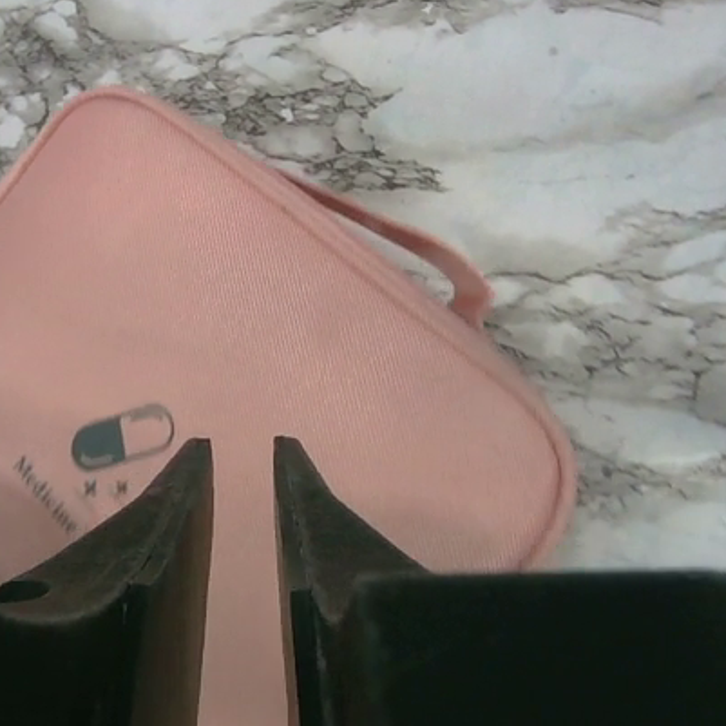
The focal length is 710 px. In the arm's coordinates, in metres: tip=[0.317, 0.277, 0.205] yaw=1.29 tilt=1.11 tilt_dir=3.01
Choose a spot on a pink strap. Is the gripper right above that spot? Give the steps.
Pink strap: at (473, 292)
Spot straight below the gripper: (381, 484)
Offset right in the image ~ 0.046 m
Offset up in the image ~ 0.084 m
Image right, in the arm's axes = (cos(yaw), sin(yaw)) = (cos(1.29), sin(1.29)) = (0.277, 0.961)
Image up, in the arm's axes = (-sin(yaw), cos(yaw)) = (-0.961, 0.277)
Move = offset right * image right + offset up * image up = 0.046 * (0.277, 0.961) + 0.084 * (-0.961, 0.277) = (-0.068, 0.067) m
Target = tip + move = (0.317, 0.277) + (-0.068, 0.067) = (0.249, 0.344) m
Length of the move = sqrt((-0.068)**2 + 0.067**2) = 0.095 m
Lined up (within 0.02 m)? 0.095 >= 0.02, so no
